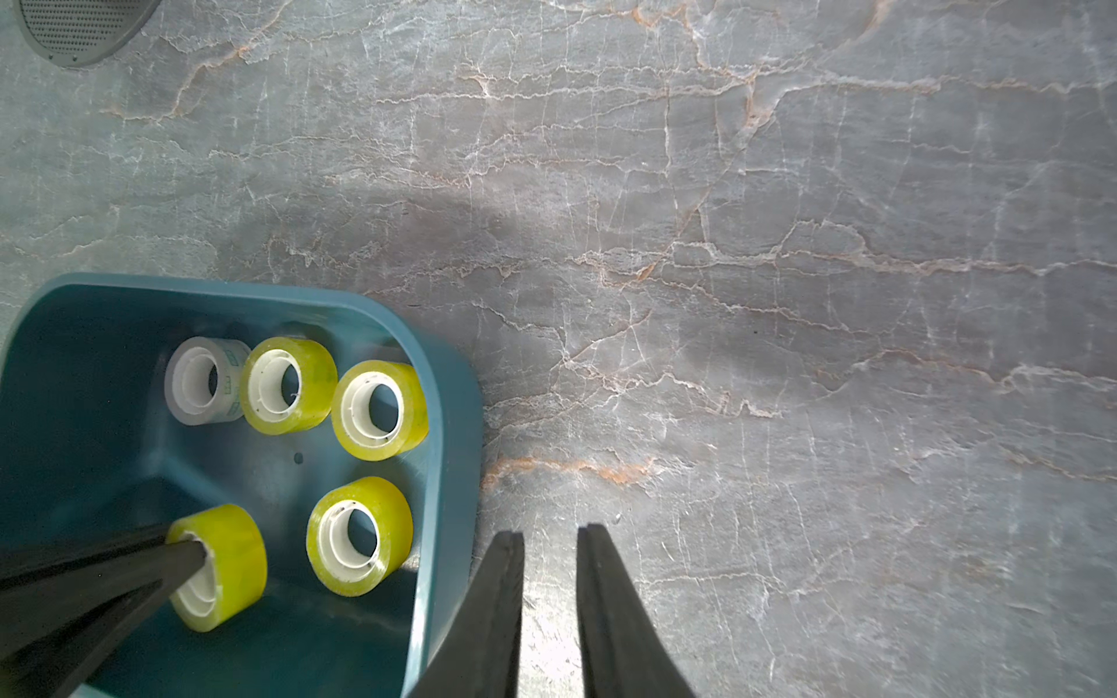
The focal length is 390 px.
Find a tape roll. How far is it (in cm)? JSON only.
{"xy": [347, 570], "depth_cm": 19.5}
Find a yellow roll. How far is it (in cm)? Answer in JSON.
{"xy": [223, 587], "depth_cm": 17.5}
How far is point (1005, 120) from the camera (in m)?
0.155
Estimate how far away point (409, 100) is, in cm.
22.4
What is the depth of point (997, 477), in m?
0.148
